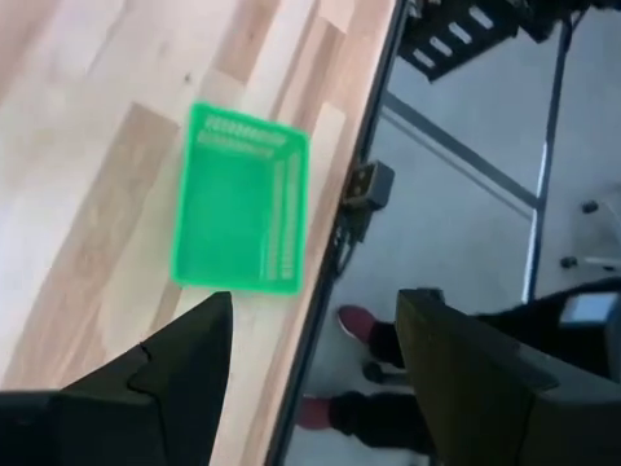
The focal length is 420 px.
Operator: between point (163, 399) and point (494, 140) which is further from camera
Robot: Point (494, 140).
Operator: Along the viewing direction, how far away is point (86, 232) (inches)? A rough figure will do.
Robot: 13 inches.
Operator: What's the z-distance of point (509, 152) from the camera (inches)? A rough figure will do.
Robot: 81 inches.
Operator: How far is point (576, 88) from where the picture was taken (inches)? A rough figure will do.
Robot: 99 inches.
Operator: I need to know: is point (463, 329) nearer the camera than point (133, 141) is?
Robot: Yes.
